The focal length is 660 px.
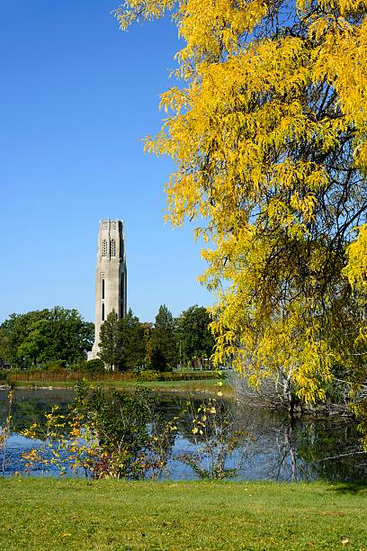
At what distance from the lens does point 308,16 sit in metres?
7.86

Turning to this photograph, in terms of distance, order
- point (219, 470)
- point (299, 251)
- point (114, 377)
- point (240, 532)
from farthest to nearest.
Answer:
point (114, 377) → point (219, 470) → point (299, 251) → point (240, 532)

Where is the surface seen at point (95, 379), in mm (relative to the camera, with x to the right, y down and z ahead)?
(-8130, 9631, 61562)

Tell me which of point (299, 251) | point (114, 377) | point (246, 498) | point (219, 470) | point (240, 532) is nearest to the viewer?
point (240, 532)

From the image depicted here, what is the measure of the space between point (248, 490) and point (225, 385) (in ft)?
115

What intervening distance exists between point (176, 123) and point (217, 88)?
616mm

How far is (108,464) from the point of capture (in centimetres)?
1377

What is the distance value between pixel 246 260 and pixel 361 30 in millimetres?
3006

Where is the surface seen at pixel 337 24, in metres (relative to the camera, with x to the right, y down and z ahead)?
(1.71, -2.77, 7.34)

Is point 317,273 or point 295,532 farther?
point 317,273

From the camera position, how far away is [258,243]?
8.27 m

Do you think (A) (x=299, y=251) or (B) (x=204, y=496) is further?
(B) (x=204, y=496)

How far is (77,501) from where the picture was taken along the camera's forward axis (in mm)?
9266

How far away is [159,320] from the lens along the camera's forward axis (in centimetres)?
7862

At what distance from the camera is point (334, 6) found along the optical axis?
25.5 feet

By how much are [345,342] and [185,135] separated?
3594 mm

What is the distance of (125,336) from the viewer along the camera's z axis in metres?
72.4

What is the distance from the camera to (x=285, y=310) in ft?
27.7

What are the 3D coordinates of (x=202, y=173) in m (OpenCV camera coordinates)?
(0.22, -1.14, 7.43)

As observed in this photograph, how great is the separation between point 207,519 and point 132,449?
6830 mm

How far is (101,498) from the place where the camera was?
32.2ft

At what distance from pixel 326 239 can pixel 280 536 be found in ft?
11.9

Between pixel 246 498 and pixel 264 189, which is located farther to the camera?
pixel 246 498
